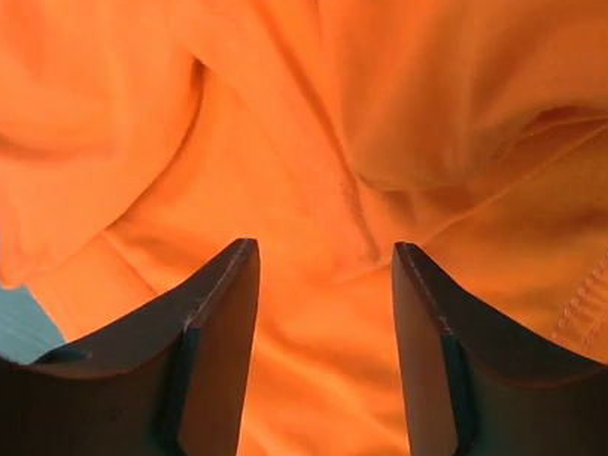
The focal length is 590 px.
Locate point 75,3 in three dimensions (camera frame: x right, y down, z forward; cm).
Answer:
(-8.8, -8.6, 22.2)

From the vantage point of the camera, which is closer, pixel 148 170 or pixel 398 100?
pixel 398 100

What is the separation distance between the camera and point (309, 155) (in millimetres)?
188

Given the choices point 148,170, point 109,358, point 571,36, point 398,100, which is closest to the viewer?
point 109,358

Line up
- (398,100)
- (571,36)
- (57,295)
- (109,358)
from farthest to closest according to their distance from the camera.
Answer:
(57,295) > (398,100) > (571,36) > (109,358)

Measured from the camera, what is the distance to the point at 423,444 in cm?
9.7

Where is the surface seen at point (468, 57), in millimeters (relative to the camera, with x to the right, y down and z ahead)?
(41, -42, 139)

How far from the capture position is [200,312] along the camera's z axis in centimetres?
9.5

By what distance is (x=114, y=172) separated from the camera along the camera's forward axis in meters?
0.238

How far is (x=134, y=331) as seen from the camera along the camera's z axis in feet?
0.286

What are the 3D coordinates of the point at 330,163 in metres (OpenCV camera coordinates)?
(0.008, -0.021, 0.185)

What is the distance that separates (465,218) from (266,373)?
107 millimetres

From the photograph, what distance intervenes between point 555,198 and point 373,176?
50mm

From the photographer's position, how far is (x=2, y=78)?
252 millimetres

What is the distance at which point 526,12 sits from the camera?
12.9 centimetres

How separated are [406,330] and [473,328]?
0.099 feet

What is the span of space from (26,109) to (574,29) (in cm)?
22.8

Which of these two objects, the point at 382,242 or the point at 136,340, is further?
the point at 382,242

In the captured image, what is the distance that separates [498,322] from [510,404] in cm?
4.2

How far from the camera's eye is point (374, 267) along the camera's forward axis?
0.191 metres

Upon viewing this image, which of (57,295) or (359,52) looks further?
(57,295)

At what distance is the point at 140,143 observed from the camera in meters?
0.224
